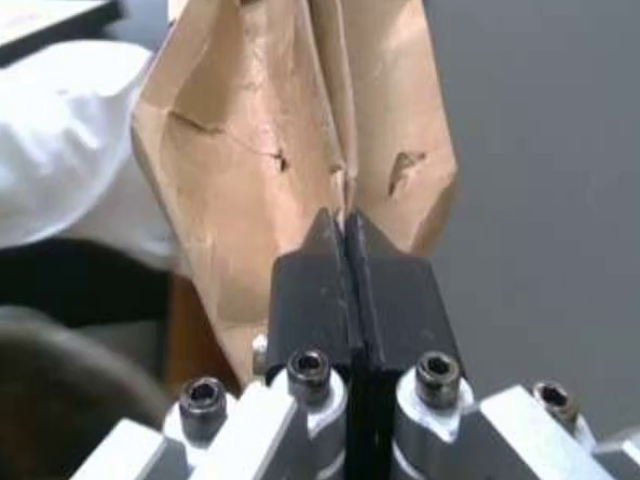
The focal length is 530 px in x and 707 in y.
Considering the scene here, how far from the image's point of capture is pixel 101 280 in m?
1.02

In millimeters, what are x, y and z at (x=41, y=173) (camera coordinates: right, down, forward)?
(-456, -82, 844)

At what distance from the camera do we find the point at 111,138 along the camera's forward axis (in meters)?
0.91

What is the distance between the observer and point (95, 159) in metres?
0.90

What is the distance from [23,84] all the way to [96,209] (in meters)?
0.19

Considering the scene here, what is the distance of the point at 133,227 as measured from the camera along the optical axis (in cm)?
102.5

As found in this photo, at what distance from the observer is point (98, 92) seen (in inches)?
34.97

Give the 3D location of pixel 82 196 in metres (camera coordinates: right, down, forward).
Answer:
(-0.409, -0.055, 0.892)

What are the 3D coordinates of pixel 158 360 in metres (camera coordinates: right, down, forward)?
(-0.350, 0.194, 1.126)

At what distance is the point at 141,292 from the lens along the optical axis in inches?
43.16

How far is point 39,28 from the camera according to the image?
0.93m

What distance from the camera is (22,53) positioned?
0.92 m

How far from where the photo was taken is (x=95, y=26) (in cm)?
99.6
